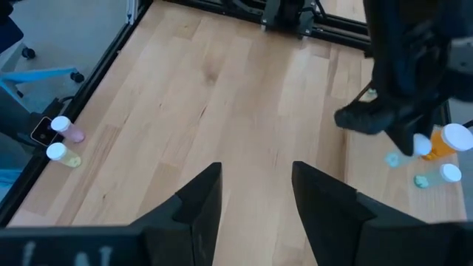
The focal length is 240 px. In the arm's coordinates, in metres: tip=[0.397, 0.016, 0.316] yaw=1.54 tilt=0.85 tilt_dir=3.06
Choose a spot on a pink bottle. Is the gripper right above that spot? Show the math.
Pink bottle: pixel (63, 125)
Where the gripper would land: (229, 232)
Gap right in the picture ~ -0.284 m
Gap up in the picture ~ 0.153 m
Picture right, in the arm's axes = (cos(yaw), sin(yaw)) = (cos(1.54), sin(1.54)) = (0.031, 1.000)
Picture up, in the arm's axes = (-sin(yaw), cos(yaw)) = (-1.000, 0.031)
Move = gap right * picture right + gap up * picture up = -0.284 * (0.031, 1.000) + 0.153 * (-1.000, 0.031) = (-0.162, -0.279) m
Target = tip + move = (0.397, 0.016) + (-0.162, -0.279) = (0.235, -0.263) m
Length of the move = sqrt((-0.162)**2 + (-0.279)**2) = 0.323 m
Lined up (within 0.02 m)? 0.323 >= 0.02, so no
